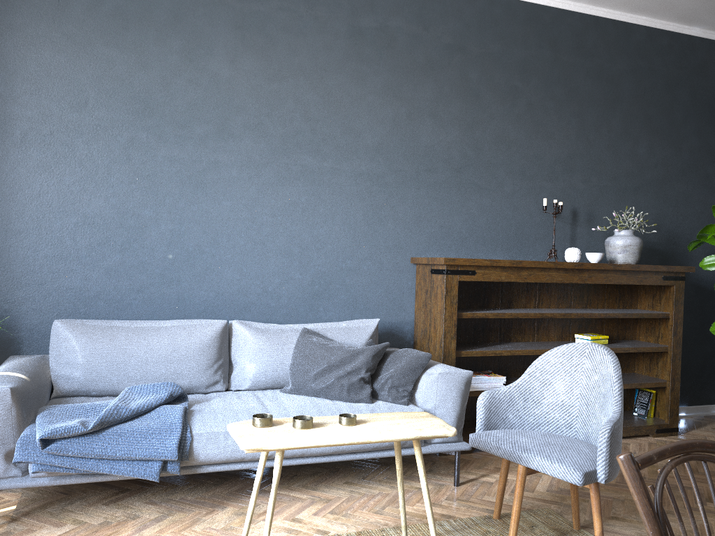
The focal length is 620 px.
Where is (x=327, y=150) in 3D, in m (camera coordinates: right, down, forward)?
(-0.18, -0.78, 3.79)

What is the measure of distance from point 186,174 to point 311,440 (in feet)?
6.70

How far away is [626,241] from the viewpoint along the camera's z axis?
13.6ft

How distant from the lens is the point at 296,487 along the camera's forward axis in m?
3.07

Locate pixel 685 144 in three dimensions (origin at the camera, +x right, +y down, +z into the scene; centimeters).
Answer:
(252, -102, 476)

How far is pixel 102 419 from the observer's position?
8.32ft

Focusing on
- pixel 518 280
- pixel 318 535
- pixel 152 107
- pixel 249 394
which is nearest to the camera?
pixel 318 535

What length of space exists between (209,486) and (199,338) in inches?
28.9

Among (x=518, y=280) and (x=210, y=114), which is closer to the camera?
(x=210, y=114)

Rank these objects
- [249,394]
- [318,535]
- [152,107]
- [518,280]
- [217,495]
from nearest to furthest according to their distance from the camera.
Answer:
[318,535] < [217,495] < [249,394] < [152,107] < [518,280]

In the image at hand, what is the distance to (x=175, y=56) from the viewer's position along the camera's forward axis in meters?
3.47

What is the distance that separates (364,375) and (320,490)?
23.6 inches

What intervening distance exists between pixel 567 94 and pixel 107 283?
3.29 m

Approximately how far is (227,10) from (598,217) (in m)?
2.89

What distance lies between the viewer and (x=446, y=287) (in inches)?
143

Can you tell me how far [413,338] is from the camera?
4.03 m

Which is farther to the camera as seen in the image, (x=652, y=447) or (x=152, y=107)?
(x=652, y=447)

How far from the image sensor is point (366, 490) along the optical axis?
305 cm

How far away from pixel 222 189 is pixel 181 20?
37.9 inches

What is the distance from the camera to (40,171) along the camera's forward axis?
10.7 ft

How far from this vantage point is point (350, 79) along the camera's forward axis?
382 centimetres

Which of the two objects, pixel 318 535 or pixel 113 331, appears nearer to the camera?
pixel 318 535

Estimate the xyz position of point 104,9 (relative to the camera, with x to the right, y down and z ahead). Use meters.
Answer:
(-1.36, -1.45, 3.34)
